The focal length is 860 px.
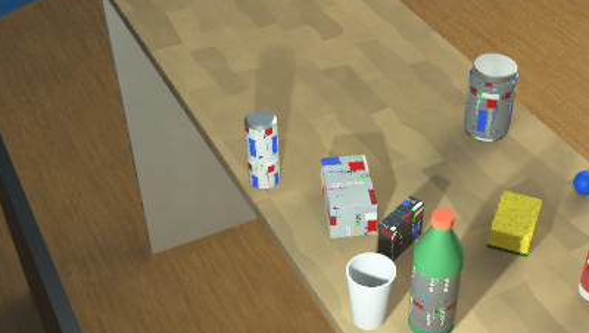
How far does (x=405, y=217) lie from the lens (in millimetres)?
1316

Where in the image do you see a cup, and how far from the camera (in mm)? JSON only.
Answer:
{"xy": [370, 299], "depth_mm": 1184}

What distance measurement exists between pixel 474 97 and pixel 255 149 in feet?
1.34

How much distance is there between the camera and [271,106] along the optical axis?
167.5 cm

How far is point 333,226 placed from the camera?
1.37m

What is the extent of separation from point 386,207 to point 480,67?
1.009 feet

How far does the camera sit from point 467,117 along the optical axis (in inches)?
61.73

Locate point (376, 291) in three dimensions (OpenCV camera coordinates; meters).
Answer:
(0.112, 0.171, 1.170)

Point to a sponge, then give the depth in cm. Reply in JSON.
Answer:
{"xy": [514, 223], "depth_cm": 134.2}

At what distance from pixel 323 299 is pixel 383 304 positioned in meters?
0.12

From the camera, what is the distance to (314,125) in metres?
1.62

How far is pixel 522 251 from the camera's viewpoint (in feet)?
4.37

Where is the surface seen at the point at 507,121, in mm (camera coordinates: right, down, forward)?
(389, -83, 1550)

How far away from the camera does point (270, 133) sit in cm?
141.2

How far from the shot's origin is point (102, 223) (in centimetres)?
271.3

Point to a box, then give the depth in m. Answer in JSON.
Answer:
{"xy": [401, 229], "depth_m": 1.313}
